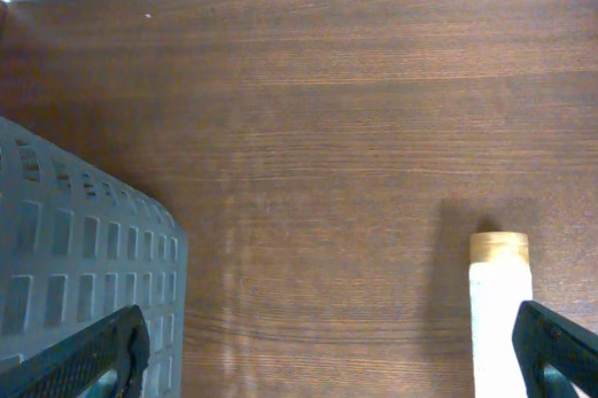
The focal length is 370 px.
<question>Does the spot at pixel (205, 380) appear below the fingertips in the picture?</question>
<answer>yes</answer>
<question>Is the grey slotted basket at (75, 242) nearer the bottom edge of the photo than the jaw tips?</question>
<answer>no</answer>
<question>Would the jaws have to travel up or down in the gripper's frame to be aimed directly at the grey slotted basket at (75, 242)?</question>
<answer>down</answer>
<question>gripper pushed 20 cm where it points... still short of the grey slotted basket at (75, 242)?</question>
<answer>no</answer>
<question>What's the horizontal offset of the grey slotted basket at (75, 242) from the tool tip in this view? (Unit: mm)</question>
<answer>151 left</answer>
